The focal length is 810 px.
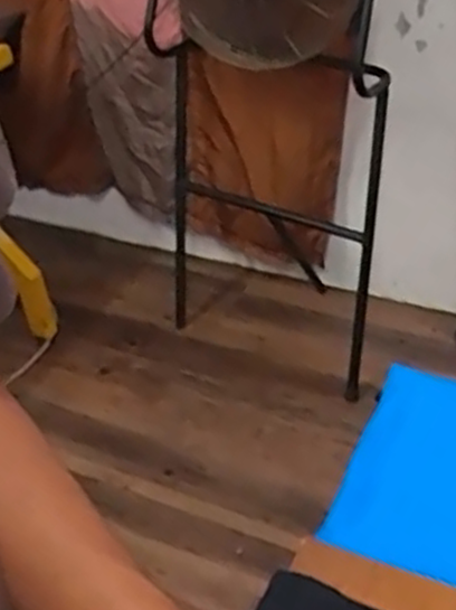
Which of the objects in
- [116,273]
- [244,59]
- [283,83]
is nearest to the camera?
[244,59]

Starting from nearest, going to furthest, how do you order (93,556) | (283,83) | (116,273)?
(93,556), (283,83), (116,273)

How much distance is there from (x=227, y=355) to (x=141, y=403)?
0.840 ft

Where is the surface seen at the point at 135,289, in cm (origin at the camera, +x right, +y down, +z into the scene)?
(-26.7, -4.8, 239.1)

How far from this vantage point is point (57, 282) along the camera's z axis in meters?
2.49

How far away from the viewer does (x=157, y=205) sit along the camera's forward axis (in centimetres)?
238.9

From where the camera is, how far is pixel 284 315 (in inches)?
90.21

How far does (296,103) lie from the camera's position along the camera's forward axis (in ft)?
6.39

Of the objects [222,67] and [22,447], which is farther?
[222,67]

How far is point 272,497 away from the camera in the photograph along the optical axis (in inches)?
72.45

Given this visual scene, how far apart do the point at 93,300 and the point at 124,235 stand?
0.861 ft

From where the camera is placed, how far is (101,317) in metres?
2.39

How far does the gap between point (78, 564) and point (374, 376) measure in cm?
177.8

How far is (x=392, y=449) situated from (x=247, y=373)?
973mm

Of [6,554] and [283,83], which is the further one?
[283,83]

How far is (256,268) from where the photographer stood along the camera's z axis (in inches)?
98.00

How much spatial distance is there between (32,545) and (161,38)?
172.0 centimetres

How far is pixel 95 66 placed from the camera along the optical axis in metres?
2.22

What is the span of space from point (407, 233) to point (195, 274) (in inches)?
24.81

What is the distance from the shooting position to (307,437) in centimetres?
197.5

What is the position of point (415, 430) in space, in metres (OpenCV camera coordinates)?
(0.269, 0.179, 1.179)

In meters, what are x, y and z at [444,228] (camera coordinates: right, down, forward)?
(0.576, -0.202, 2.138)

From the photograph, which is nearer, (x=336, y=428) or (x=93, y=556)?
(x=93, y=556)
